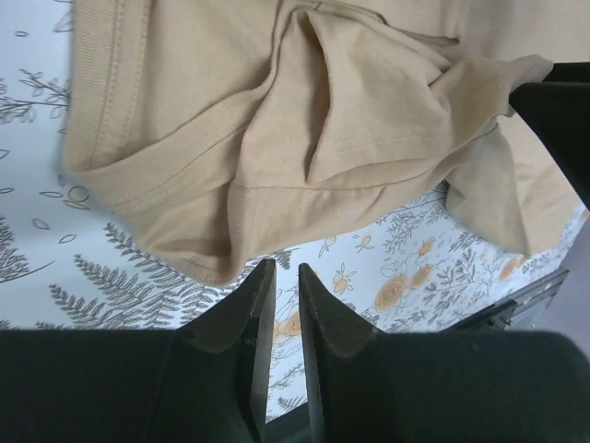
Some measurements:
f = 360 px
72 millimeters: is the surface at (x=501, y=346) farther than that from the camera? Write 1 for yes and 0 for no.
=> 0
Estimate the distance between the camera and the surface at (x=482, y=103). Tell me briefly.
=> 200 millimeters from the camera.
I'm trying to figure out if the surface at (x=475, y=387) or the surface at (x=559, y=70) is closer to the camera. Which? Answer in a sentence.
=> The surface at (x=475, y=387) is closer.
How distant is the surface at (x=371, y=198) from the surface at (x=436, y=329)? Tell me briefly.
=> Close to 305 millimeters.
